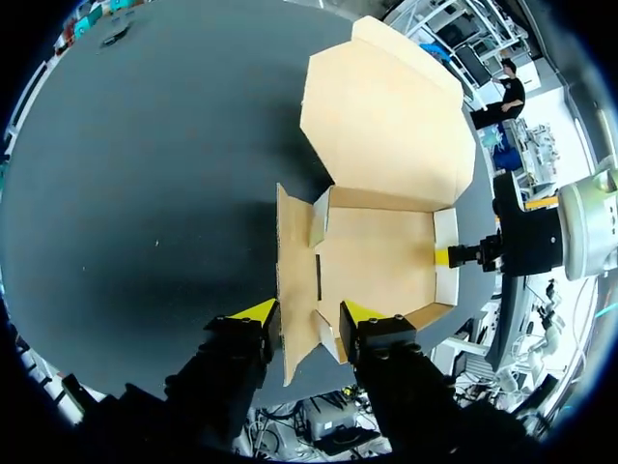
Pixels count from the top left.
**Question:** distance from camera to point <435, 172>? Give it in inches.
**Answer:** 7.7 inches.

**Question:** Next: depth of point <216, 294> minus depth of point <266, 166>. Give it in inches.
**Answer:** -1.1 inches.

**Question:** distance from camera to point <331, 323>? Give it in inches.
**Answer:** 7.4 inches.

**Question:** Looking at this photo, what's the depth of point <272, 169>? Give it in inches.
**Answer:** 7.2 inches.

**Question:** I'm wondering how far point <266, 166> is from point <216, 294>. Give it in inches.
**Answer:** 4.8 inches.

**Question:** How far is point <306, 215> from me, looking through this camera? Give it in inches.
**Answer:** 7.1 inches.

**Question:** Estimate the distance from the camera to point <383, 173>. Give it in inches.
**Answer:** 6.8 inches.

